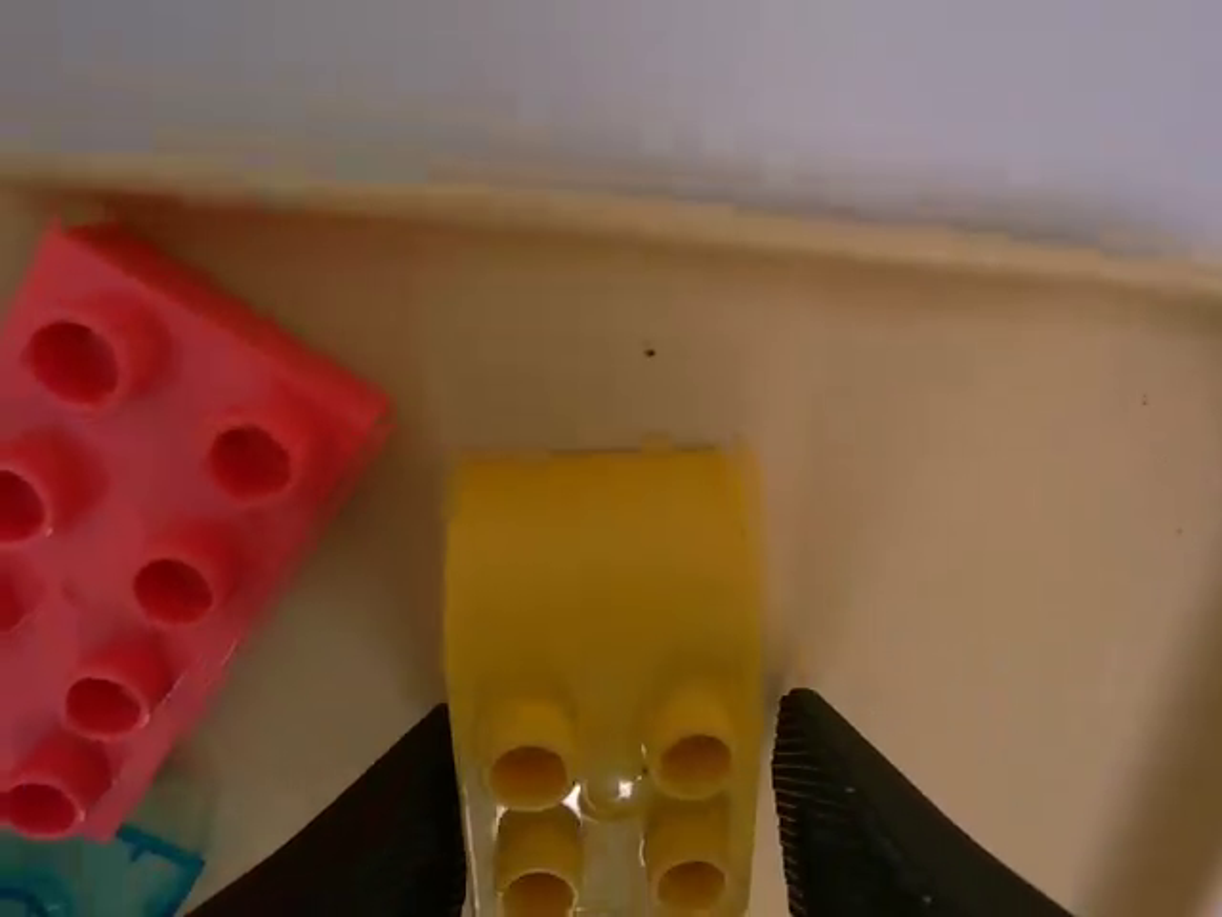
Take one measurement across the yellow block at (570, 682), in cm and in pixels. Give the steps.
Physical size: about 2.9 cm
Opposite edges: (447, 682), (762, 682)
Size in the image = 762 - 447 = 315 px
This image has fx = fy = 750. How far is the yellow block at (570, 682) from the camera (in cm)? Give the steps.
Distance = focal length * physical size / size in the image = 750 * 2.9 / 315 = 6.9 cm
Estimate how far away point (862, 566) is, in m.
0.09
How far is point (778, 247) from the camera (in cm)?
7.1
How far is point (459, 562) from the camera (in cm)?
6.6
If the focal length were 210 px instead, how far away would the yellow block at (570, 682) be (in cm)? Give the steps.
Distance = focal length * physical size / size in the image = 210 * 2.9 / 315 = 1.9 cm
